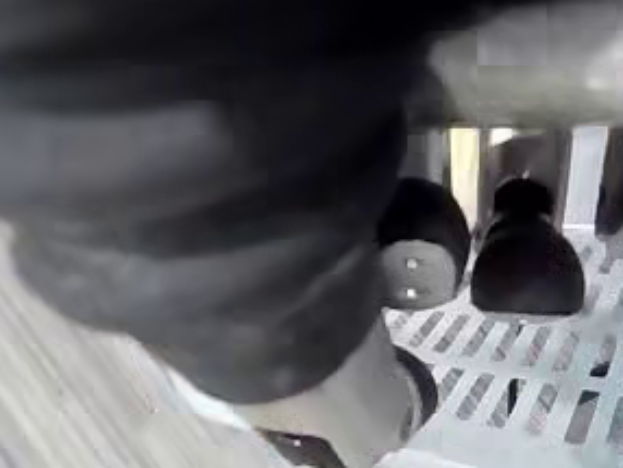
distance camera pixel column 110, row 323 7.5 centimeters
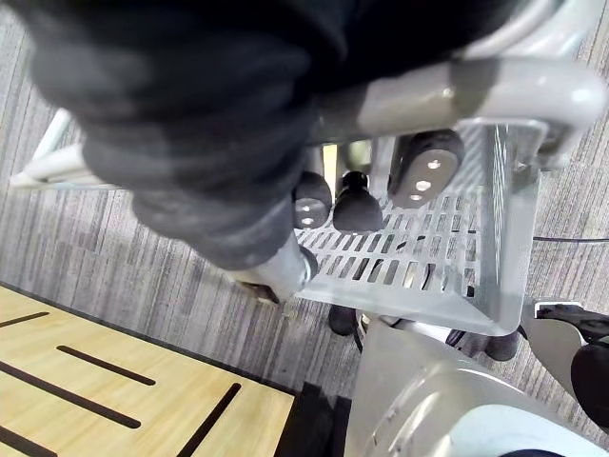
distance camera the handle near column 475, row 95 5.6 centimeters
